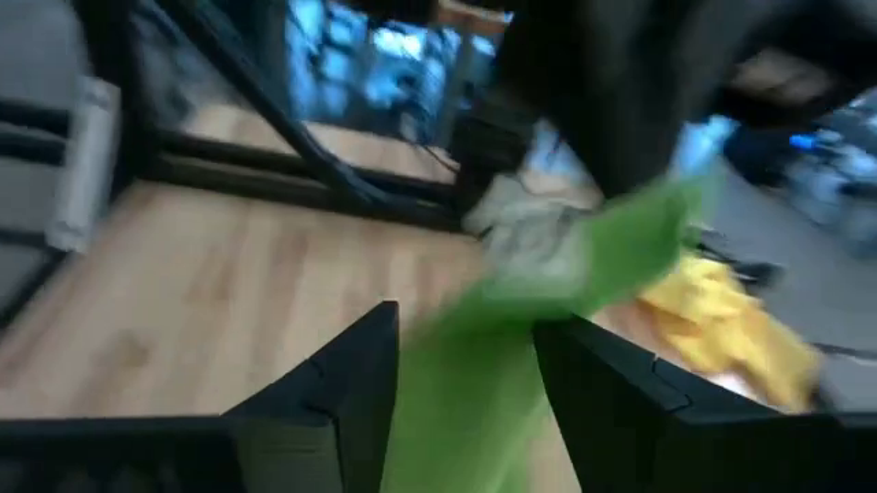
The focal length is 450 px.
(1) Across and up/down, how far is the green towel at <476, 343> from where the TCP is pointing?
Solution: Left by 0.001 m; down by 0.005 m
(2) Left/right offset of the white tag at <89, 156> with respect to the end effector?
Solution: Left by 0.314 m
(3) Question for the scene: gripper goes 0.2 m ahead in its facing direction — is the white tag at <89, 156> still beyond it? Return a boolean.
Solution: True
